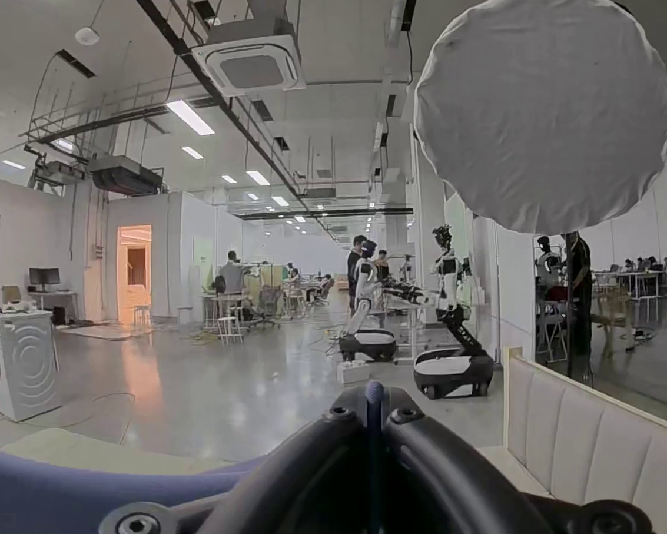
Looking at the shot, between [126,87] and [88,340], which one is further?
[126,87]

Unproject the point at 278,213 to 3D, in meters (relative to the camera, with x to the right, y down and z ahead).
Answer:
(-1.311, -1.255, 7.809)

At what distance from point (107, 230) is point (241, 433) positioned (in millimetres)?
7022

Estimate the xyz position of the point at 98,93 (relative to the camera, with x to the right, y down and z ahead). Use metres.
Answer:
(-5.401, -3.702, 5.667)

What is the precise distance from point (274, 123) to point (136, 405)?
730.5 centimetres

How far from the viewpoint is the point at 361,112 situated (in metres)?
7.42

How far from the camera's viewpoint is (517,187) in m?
0.97

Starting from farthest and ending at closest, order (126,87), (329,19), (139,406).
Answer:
(126,87) > (329,19) > (139,406)

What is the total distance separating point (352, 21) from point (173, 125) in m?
4.93

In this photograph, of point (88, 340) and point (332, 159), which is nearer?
point (88, 340)

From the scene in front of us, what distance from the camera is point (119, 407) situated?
8.440ft

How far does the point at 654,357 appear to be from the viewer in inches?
105.80

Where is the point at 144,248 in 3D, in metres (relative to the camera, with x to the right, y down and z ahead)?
(-4.465, -0.388, 7.127)

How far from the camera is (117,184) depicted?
6.31 metres

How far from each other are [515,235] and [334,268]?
5118mm

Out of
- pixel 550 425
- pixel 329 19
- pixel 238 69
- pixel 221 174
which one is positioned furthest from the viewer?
pixel 221 174

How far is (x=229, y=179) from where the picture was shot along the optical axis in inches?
321.89

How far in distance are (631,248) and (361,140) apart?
752.4 centimetres

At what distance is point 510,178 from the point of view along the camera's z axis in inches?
37.71

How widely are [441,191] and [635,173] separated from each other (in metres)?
5.48

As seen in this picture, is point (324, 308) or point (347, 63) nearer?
point (347, 63)

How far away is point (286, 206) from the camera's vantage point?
8058 millimetres

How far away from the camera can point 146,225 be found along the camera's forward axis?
7.00 meters
